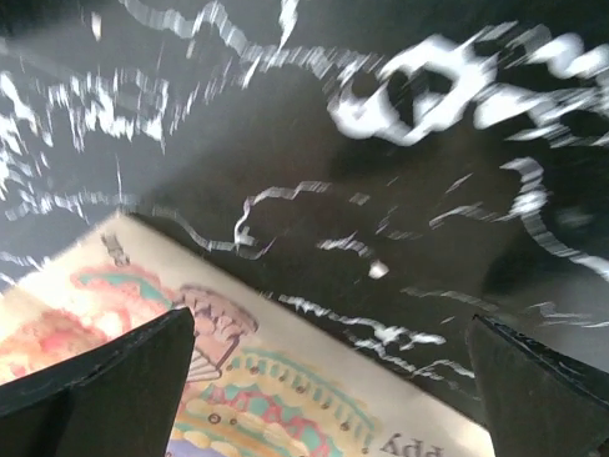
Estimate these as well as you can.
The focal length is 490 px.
Quick one: depth of pixel <79, 114>? ~8.1 in
Pixel <393, 423> or pixel <160, 427>: which one is farther away from the camera? pixel <393, 423>
Pixel <552, 227> vs pixel <149, 206>: is the first one farther from the camera? Yes or no? no
I need to know: is pixel <478, 65> nearer the camera than pixel <487, 275> is? Yes or no? yes
Please compute the straight-line distance between pixel <149, 206> and pixel <79, 114>. ~1.8 in
distance pixel <160, 427> and pixel <552, 227> ~4.5 in
From pixel <393, 423>, how far is pixel <487, 275>? ~2.8 in
